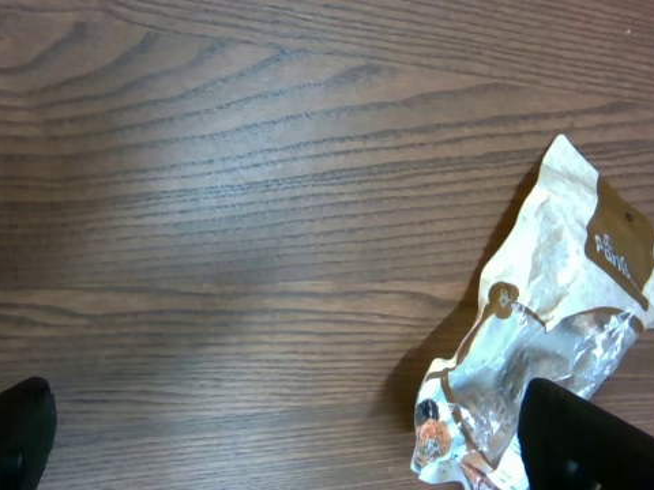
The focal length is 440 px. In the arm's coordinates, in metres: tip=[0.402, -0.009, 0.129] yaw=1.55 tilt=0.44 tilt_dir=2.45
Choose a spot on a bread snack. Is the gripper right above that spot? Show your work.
Bread snack: pixel (581, 270)
Where the gripper would land: (203, 282)
Gap right in the image ≈ 0.222 m
Gap up in the image ≈ 0.002 m
Image right, in the arm's axes = (cos(yaw), sin(yaw)) = (cos(1.55), sin(1.55)) = (0.021, 1.000)
Image up, in the arm's axes = (-sin(yaw), cos(yaw)) = (-1.000, 0.021)
Move = gap right × image right + gap up × image up = 0.222 × (0.021, 1.000) + 0.002 × (-1.000, 0.021) = (0.003, 0.222) m
Goal = tip + move = (0.402, -0.009) + (0.003, 0.222) = (0.405, 0.213) m
Distance to move = √(0.003² + 0.222²) = 0.222 m
Lined up (within 0.02 m)? 0.222 ≥ 0.02, so no
